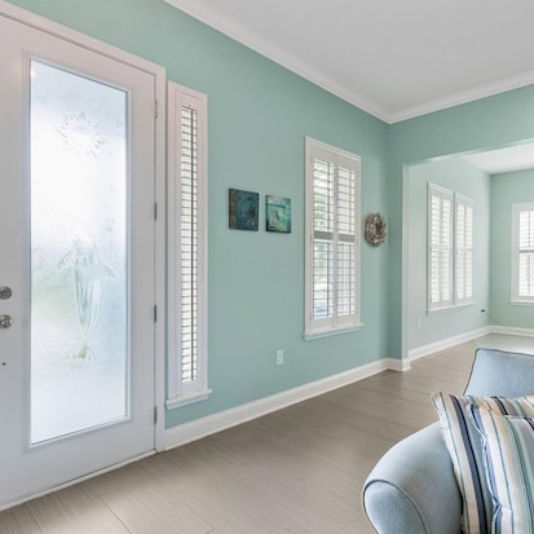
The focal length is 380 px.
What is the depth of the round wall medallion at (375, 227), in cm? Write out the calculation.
Opposite edges: (375, 212), (375, 247)
Physical span ≈ 38.7 cm
Span in pixels = 247 - 212 = 35 px
Depth = focal length × physical span / span in pixels = 380 × 38.7 / 35 = 420.2 cm
